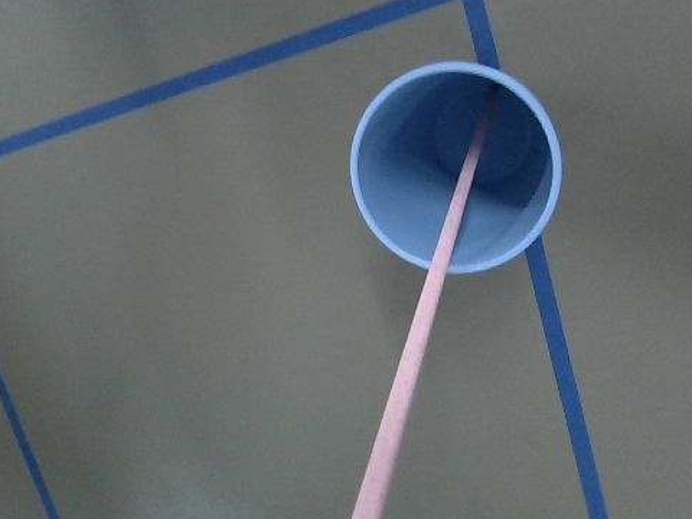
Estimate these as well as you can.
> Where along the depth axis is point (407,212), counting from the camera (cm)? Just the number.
29.2
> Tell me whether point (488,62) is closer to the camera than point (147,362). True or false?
True
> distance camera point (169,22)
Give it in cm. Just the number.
37.7
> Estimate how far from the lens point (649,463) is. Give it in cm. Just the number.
37.1
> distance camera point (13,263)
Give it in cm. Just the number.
46.7
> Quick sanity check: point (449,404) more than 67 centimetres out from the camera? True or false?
False
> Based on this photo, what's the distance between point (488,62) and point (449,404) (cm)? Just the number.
19.6
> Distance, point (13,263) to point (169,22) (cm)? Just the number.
21.1
